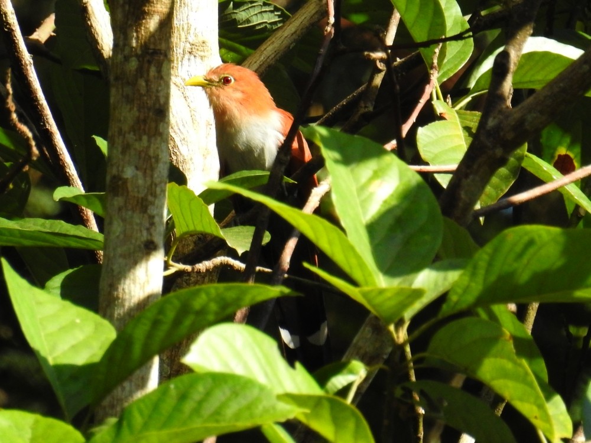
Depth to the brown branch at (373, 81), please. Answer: I'd estimate 128.8 centimetres.
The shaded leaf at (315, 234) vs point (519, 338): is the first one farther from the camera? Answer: No.
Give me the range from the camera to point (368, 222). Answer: Looks like 94.7 centimetres.
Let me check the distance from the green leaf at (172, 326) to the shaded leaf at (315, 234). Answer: Close to 14.4 centimetres.
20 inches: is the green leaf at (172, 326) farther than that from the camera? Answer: Yes.
